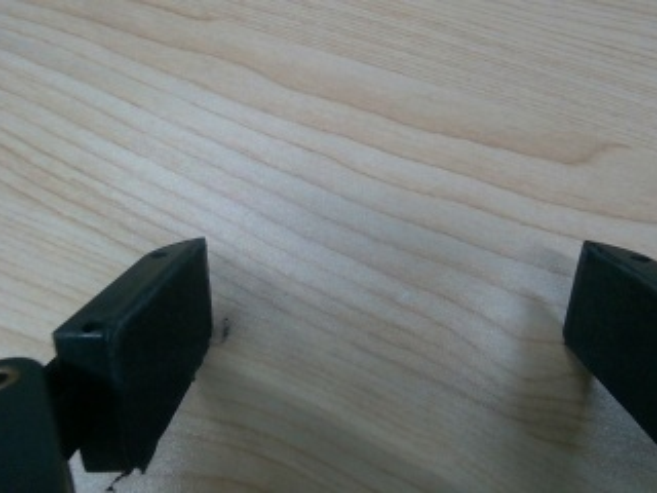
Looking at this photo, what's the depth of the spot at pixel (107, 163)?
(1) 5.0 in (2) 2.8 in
1
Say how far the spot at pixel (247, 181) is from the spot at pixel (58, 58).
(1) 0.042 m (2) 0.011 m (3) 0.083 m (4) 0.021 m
3
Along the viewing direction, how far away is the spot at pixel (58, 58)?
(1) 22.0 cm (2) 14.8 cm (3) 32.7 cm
2
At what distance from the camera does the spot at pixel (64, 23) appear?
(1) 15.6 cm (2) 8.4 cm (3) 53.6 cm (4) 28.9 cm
1
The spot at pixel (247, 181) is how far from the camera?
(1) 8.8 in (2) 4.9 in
2
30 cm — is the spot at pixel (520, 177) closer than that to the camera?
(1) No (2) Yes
2
